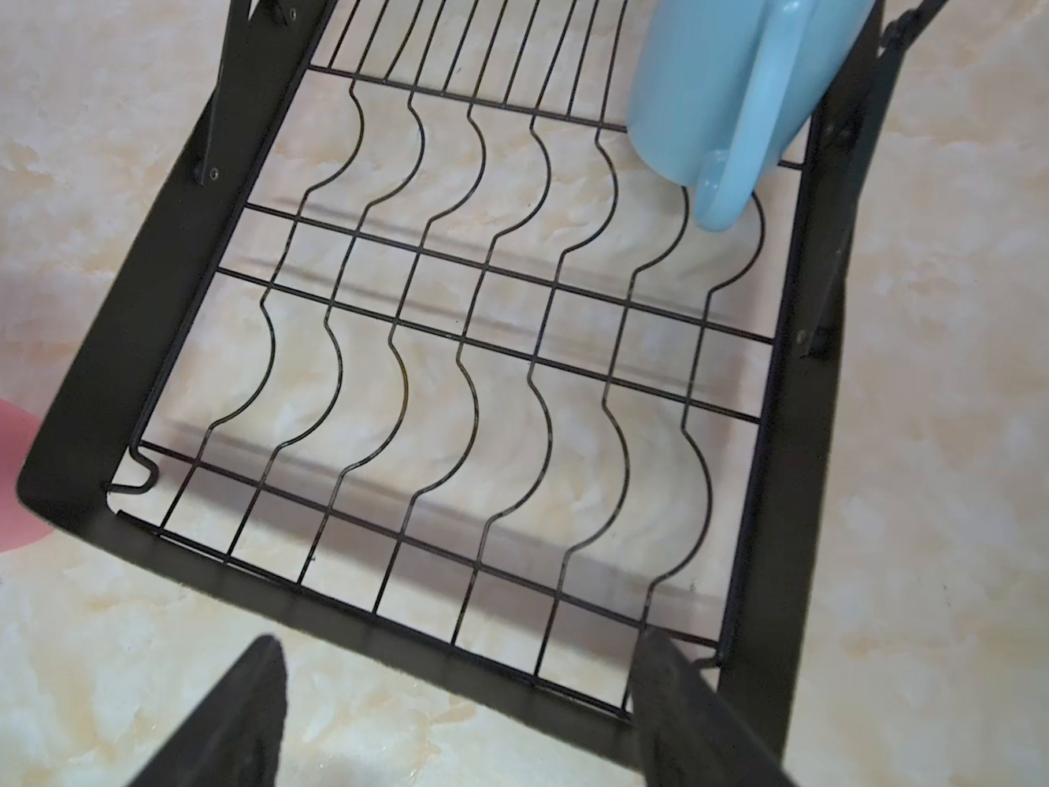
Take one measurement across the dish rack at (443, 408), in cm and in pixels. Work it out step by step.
Physical size ≈ 28.8 cm
Opposite edges: (188, 138), (841, 330)
Apparent size = √((841 − 188)² + (330 − 138)²) = 681 px
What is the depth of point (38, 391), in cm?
29.9
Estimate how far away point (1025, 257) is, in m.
0.265
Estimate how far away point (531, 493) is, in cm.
23.4
